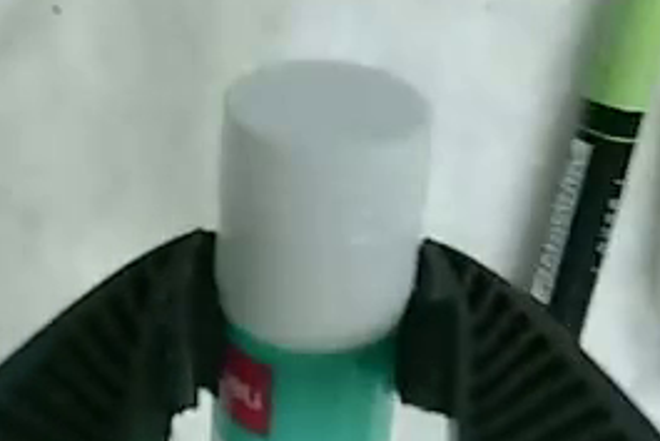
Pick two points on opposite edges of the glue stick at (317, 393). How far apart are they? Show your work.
Actual span ≈ 2.0 cm
Edges: (219, 388), (388, 398)
Span in the image = √((388 − 219)² + (398 − 388)²) = 169 px
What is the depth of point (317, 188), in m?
0.117
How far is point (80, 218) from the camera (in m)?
0.184
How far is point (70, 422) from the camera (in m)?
0.102
